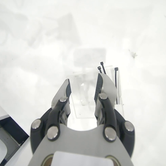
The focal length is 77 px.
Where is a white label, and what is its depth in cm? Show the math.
Pixel: (82, 163)
Opposite edges: (51, 163), (113, 163)
Size in pixels = 113 - 51 = 62 px
Real size ~ 3.6 cm
Distance from the camera = focal length * real size / size in pixels = 77 * 3.6 / 62 = 4.5 cm
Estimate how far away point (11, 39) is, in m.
0.197
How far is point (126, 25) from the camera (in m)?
0.136
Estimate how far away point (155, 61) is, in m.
0.139
